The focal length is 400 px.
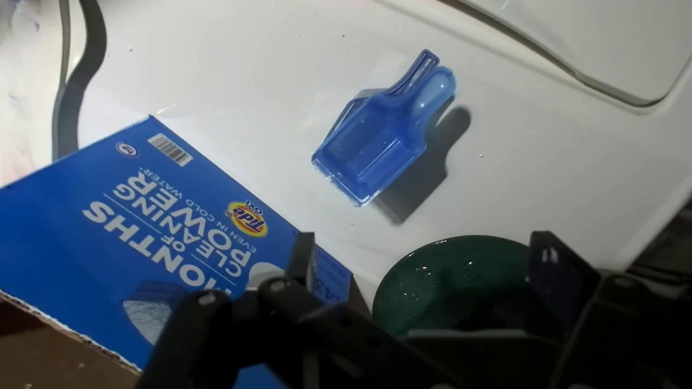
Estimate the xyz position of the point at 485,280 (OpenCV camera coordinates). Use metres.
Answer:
(0.159, 0.097, 0.459)

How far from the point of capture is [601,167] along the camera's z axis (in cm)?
40.2

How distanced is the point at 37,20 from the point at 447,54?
0.389 metres

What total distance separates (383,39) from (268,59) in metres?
0.111

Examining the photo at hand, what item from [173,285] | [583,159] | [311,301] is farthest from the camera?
[583,159]

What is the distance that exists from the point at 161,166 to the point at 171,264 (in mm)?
114

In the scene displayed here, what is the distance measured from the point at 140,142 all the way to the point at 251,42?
0.142 meters

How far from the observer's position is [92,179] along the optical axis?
30.8cm

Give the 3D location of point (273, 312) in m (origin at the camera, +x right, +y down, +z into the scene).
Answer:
(-0.020, 0.031, 0.107)

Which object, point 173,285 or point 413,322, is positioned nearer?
point 173,285

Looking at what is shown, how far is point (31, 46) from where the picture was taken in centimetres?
38.7

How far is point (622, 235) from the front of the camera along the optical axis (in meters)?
0.431

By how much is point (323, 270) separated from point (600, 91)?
0.331 meters

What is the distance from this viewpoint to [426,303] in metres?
0.483

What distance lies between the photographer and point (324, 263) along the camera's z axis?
46.0cm

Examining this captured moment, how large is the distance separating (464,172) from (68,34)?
1.346ft

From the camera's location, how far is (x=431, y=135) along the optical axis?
0.403 metres

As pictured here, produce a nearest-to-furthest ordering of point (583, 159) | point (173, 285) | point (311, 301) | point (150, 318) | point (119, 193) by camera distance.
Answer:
point (311, 301) < point (150, 318) < point (173, 285) < point (119, 193) < point (583, 159)

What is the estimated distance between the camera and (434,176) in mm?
423

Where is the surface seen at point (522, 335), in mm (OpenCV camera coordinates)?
(43, 34, 98)

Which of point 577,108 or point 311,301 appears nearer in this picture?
point 311,301

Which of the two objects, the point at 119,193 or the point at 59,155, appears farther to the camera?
the point at 59,155

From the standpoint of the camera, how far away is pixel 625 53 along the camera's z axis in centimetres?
36.3
